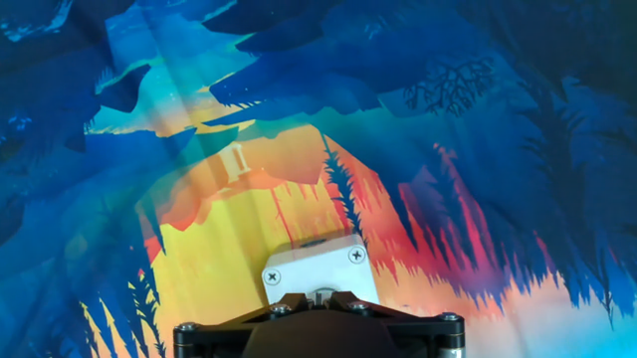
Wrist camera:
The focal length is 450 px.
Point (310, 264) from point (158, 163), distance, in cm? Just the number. 16.6
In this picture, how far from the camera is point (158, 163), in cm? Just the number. 38.4
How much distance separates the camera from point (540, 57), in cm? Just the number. 38.2
